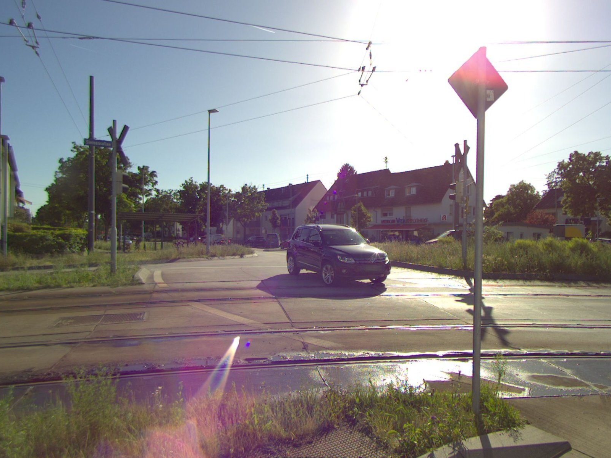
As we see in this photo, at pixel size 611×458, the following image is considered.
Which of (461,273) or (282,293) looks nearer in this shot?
(282,293)

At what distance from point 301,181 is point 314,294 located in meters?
70.8

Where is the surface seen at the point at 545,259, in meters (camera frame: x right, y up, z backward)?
(8.02, -0.97, -12.55)

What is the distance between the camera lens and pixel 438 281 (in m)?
10.9

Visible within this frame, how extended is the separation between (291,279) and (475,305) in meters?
5.28

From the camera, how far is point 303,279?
35.7 ft

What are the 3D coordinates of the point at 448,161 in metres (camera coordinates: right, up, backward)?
(19.07, 8.63, -49.99)

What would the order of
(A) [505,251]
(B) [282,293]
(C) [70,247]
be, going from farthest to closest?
(C) [70,247], (A) [505,251], (B) [282,293]

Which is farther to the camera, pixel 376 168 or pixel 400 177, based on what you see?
pixel 376 168

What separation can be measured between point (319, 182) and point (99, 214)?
4146 cm

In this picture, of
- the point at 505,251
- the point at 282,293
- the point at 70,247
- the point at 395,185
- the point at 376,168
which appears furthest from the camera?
the point at 376,168

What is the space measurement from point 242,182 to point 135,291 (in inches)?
2308

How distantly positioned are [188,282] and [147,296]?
213cm

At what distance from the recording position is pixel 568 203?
42.6 m

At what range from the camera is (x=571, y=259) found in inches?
486

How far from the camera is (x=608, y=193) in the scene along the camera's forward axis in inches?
1629

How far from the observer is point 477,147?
3.13 metres

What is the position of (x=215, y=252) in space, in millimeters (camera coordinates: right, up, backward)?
(-5514, -1394, -22956)

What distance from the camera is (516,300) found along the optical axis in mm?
7946

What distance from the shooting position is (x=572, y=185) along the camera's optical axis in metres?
42.5

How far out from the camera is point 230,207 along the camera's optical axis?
6558 centimetres

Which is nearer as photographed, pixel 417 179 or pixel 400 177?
pixel 417 179

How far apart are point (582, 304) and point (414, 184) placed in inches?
1718
